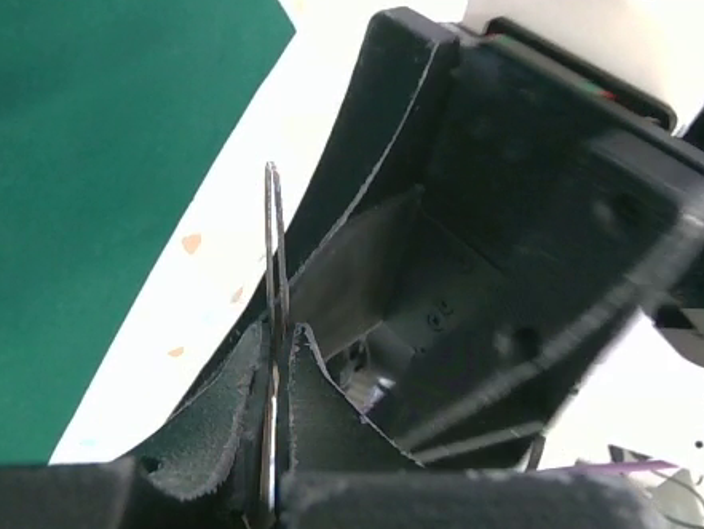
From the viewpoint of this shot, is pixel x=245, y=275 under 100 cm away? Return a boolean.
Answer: true
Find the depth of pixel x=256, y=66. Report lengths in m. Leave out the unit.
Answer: 0.36
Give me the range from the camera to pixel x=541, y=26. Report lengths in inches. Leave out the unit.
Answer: 5
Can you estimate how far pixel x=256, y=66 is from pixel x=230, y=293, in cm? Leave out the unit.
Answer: 15
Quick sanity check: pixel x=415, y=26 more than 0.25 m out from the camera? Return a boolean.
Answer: false
